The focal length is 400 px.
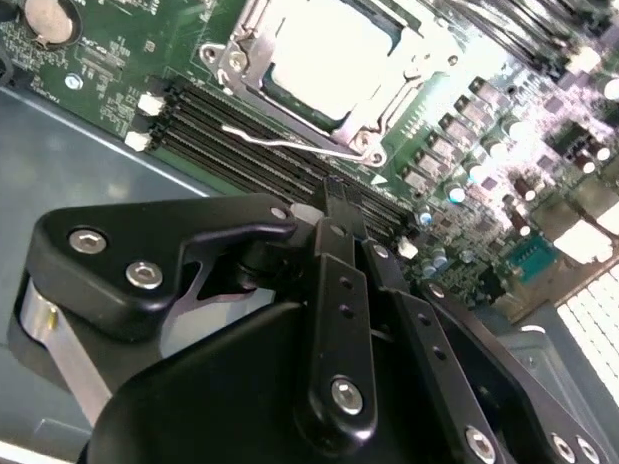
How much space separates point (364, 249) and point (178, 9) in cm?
13.5

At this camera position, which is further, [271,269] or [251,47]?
[251,47]

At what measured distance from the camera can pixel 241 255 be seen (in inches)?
4.16

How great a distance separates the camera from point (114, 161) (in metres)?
0.193

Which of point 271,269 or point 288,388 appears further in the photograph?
point 271,269

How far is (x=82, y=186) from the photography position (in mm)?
185

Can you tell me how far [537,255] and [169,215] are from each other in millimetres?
209

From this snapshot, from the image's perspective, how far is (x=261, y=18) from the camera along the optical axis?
165 millimetres

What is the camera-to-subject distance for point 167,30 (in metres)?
0.174

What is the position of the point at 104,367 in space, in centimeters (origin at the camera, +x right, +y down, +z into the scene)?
(-3.4, 2.2, 6.4)

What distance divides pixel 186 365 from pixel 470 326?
7.7 centimetres

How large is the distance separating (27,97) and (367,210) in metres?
0.179

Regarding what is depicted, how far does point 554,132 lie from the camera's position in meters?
0.192

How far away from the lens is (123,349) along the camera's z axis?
0.069 m

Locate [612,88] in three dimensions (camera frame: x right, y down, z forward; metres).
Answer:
(0.132, -0.063, 0.172)

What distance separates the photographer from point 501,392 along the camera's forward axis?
9.1cm

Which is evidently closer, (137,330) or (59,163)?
(137,330)

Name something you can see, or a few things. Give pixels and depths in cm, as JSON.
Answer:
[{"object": "motherboard", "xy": [106, 80], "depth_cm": 18.7}]
